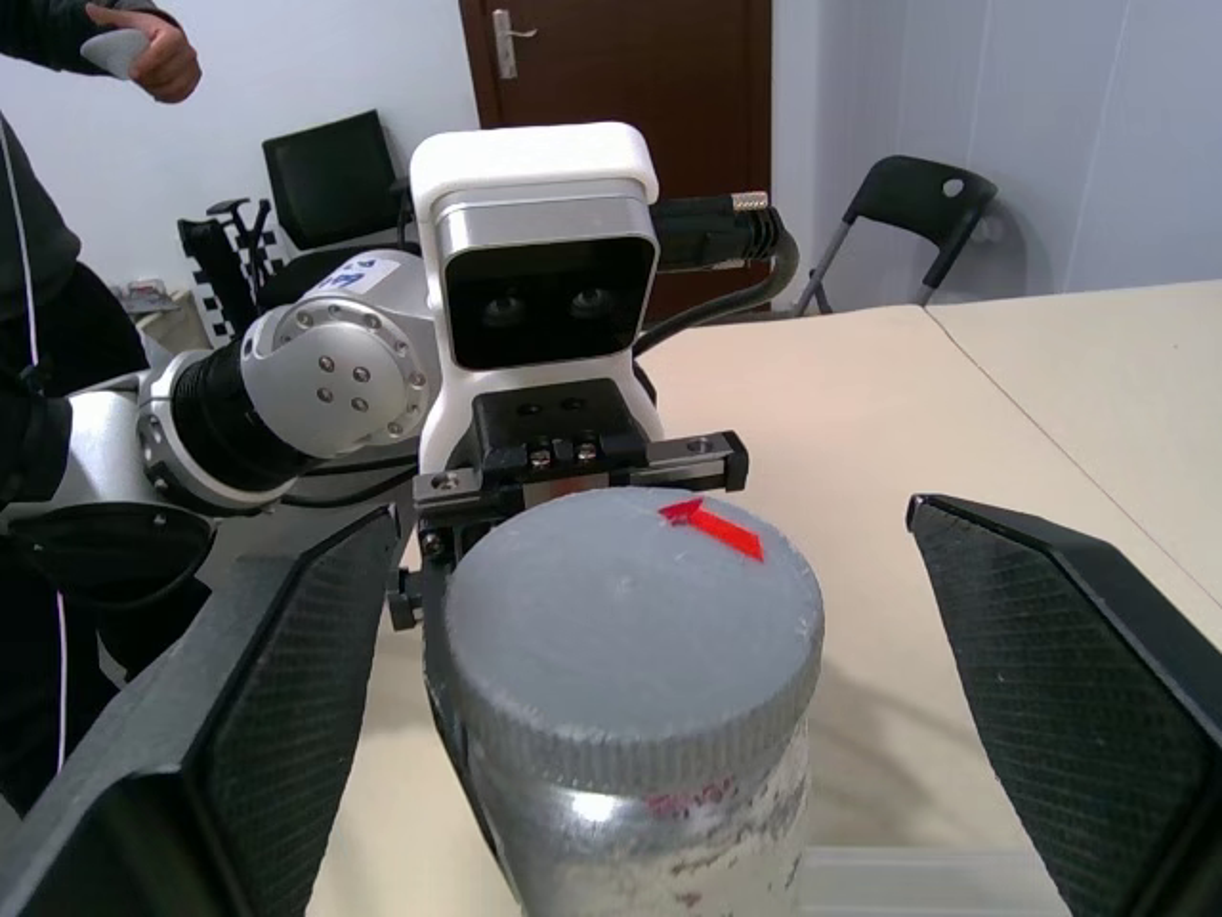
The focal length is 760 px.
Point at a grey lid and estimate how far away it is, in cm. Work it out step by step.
Location: (634, 658)
Edges: (449, 639), (821, 639)
Size in pixels = 821 - 449 = 372 px
Actual size ≈ 4.5 cm
Depth = focal length · actual size / size in pixels = 760 · 4.5 / 372 = 9.2 cm
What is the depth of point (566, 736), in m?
0.079
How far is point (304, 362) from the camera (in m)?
0.253
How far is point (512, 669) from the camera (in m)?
0.087
